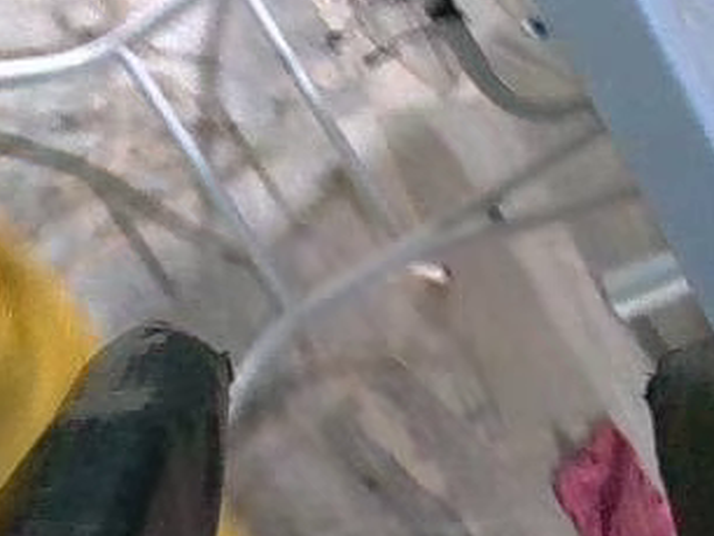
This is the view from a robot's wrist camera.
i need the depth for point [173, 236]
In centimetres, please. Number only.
108.6

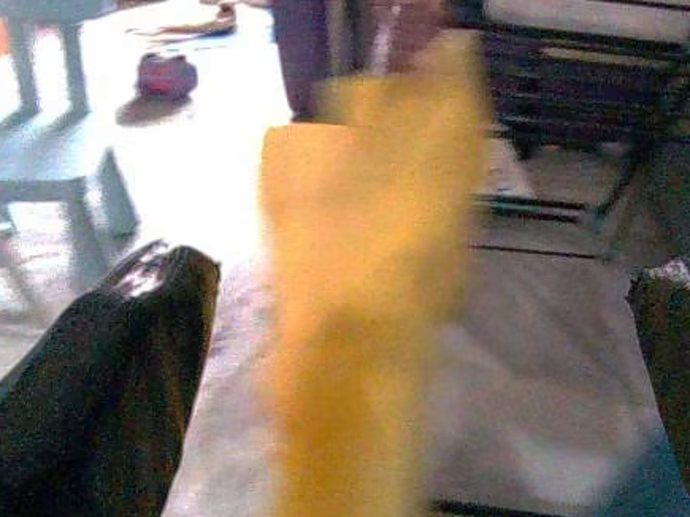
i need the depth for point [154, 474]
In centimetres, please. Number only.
7.7

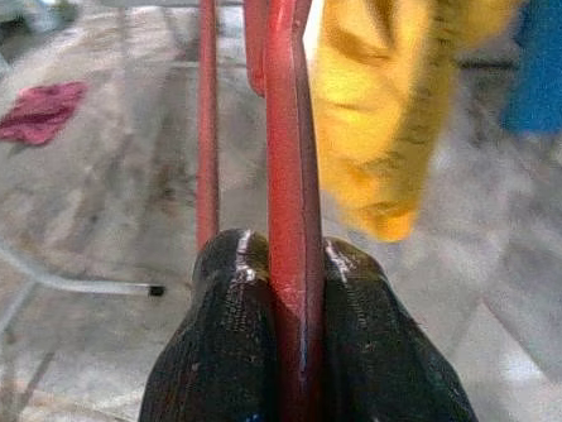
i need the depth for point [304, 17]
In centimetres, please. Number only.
10.3

